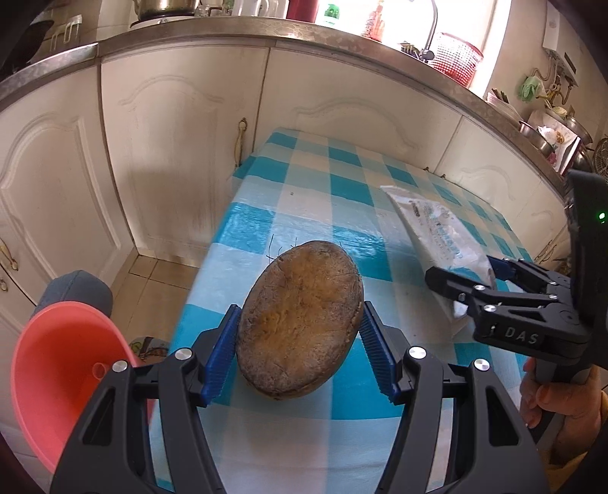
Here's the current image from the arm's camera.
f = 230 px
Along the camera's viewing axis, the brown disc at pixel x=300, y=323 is 100 millimeters out.
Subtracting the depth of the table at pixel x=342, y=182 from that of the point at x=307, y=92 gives 62 millimeters.
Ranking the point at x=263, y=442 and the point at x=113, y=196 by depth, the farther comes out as the point at x=113, y=196.
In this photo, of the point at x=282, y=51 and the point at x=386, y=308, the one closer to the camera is the point at x=386, y=308.
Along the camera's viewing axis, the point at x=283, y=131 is 389 millimeters out.
